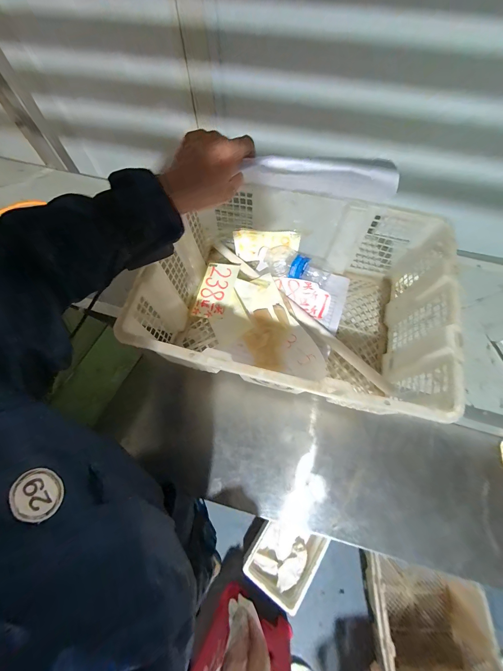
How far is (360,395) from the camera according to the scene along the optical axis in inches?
12.54

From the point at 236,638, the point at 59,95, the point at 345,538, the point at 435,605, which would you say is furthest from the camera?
the point at 435,605

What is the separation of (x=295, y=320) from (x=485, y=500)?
0.479 meters

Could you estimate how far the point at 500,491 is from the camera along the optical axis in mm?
471

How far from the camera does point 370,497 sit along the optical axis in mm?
468

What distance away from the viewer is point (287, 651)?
0.877m

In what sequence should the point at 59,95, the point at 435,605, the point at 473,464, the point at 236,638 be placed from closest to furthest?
the point at 236,638
the point at 473,464
the point at 59,95
the point at 435,605

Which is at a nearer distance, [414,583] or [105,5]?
[105,5]

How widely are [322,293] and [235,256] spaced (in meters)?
0.210

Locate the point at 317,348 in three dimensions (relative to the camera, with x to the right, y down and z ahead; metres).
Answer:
(0.124, 0.025, 0.485)

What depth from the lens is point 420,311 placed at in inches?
17.31

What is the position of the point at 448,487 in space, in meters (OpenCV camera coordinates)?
(0.371, 0.286, 0.481)

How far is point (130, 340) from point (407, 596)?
133.7 centimetres

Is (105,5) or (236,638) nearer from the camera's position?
(236,638)

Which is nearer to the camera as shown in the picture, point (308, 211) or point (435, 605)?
point (308, 211)

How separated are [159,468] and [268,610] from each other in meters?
0.949

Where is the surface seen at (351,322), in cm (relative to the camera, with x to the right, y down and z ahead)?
(20.5, -2.6, 52.5)

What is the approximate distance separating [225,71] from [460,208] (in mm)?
617

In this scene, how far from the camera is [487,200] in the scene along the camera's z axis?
581 mm

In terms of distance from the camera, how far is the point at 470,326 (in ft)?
1.715

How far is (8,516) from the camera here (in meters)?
0.146

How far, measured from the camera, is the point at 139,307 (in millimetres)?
401

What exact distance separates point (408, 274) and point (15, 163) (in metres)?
1.152
